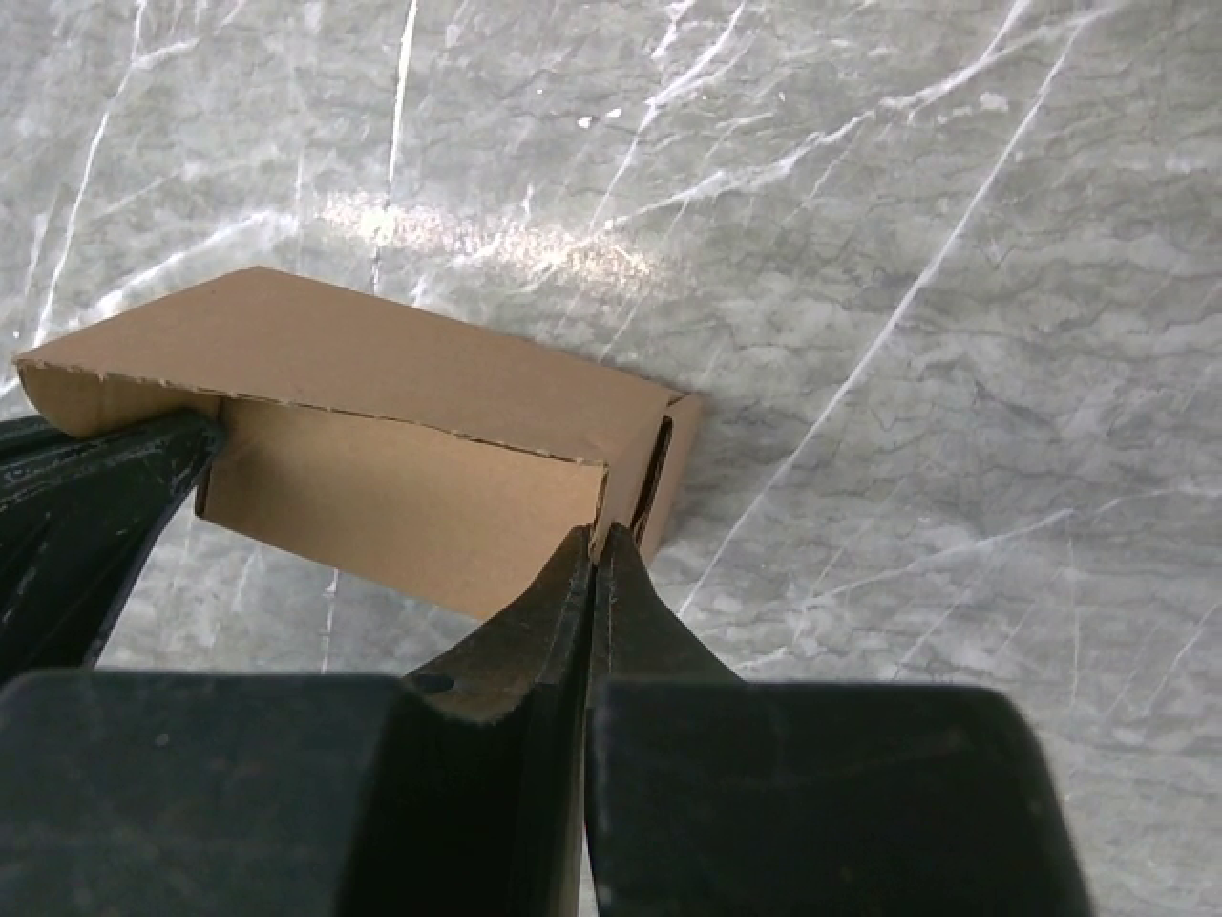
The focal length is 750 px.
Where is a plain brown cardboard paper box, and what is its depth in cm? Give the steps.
Location: (413, 449)
Edge pixels: (304, 554), (387, 300)
Size in the image = sqrt((387 - 304)^2 + (554 - 300)^2) = 267 px
True size: about 6.7 cm
Depth = focal length * true size / size in the image = 750 * 6.7 / 267 = 18.8 cm
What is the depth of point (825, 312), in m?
0.252
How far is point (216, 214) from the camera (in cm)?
28.6
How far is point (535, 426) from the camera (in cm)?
15.1
